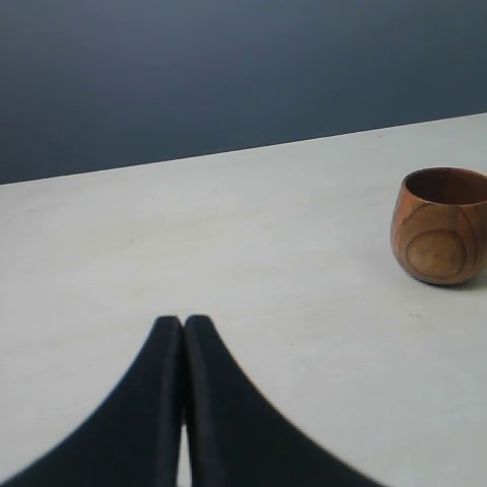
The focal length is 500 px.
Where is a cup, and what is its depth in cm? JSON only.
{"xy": [445, 225], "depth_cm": 36.4}
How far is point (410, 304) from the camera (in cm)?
38.7
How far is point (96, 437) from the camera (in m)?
0.069
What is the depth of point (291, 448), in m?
0.066
